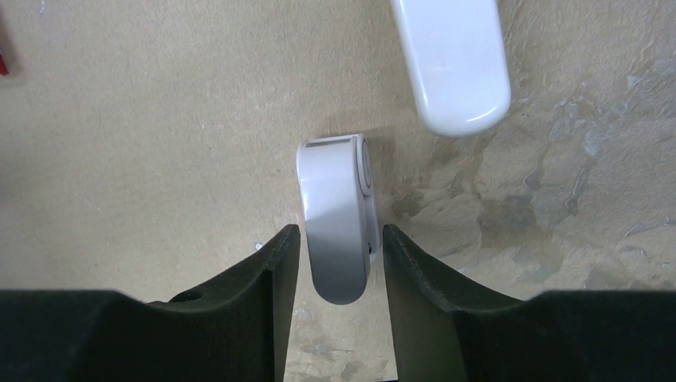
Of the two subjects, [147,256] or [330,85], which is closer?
[330,85]

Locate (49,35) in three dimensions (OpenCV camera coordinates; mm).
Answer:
(-141, -77, 164)

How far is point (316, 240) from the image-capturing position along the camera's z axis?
0.132 metres

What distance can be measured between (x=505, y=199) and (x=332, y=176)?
0.081m

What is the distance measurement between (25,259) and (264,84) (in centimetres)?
19.5

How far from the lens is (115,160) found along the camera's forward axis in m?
0.180

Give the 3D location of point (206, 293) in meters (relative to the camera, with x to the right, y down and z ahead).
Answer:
(-0.031, 0.022, 0.077)

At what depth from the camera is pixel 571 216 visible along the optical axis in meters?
0.152

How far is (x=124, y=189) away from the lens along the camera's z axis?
185 millimetres

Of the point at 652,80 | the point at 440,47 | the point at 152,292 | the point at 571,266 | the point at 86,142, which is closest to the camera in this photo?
the point at 440,47

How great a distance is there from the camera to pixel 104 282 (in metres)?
0.210

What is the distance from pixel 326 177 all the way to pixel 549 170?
3.79 inches

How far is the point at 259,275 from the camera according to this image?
90mm

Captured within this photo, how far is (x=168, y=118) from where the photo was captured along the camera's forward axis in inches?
6.61

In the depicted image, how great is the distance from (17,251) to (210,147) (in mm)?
155

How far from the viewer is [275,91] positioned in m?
0.155

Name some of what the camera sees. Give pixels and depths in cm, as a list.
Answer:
- stapler (335, 215): 13.0 cm

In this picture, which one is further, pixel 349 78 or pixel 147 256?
pixel 147 256
